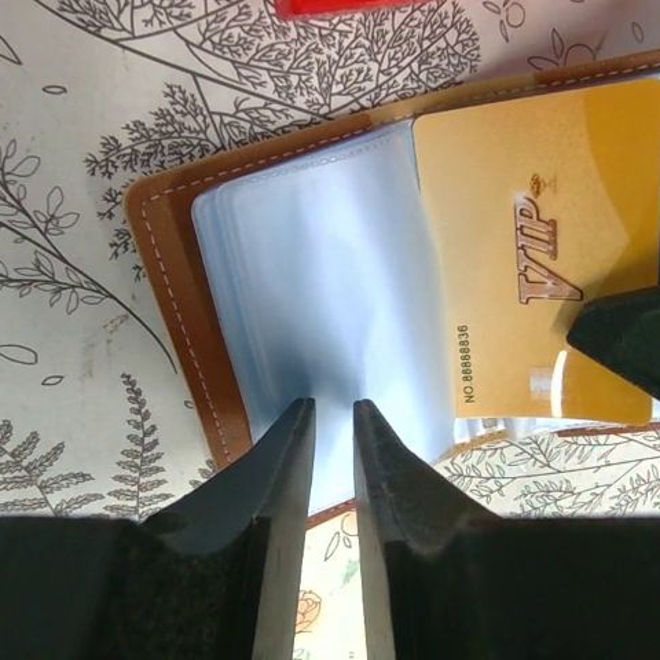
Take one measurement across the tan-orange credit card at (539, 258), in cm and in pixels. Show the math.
Physical size ≈ 8.3 cm
Edge pixels: (539, 96), (539, 415)
Apparent size = 415 - 96 = 319 px
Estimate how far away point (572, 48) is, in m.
0.151
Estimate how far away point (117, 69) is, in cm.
11.3
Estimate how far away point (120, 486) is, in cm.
14.3
